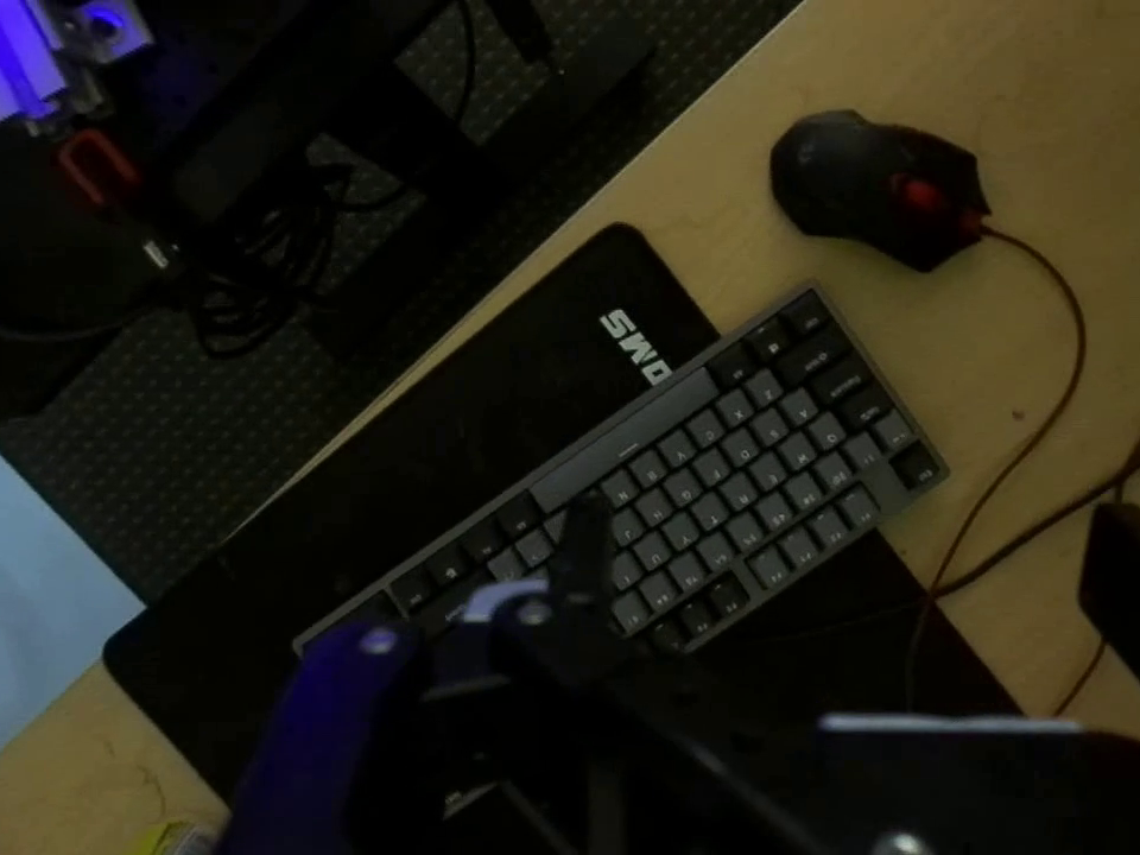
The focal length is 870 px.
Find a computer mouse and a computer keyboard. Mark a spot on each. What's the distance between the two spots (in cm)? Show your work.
Computer mouse: at (874, 182), depth ≈ 45.8 cm
Computer keyboard: at (758, 461), depth ≈ 47.1 cm
Gap in the image plane ≈ 15.9 cm
Depth gap = 47.1 - 45.8 = 1.3 cm
Total distance = √(gap in the image plane² + depth gap²) = √(15.9² + 1.3²) = 16.0 cm
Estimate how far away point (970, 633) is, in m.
0.51
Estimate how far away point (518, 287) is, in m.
0.50
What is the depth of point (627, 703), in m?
0.09
